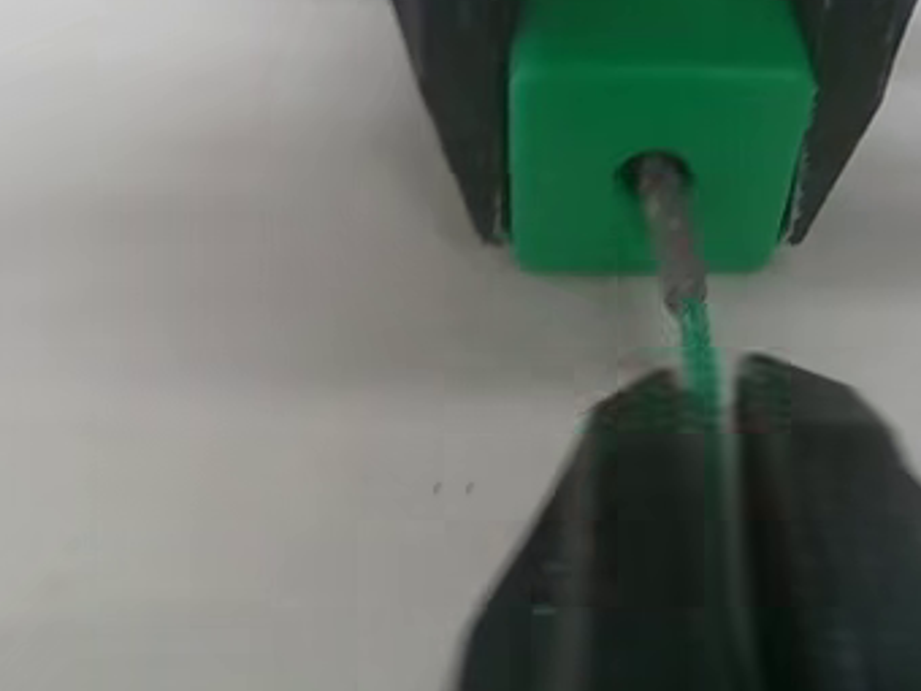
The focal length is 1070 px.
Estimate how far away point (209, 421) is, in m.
0.10
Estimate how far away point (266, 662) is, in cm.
8.9
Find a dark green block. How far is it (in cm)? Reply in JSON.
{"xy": [656, 39], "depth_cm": 9.9}
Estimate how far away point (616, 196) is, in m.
0.11
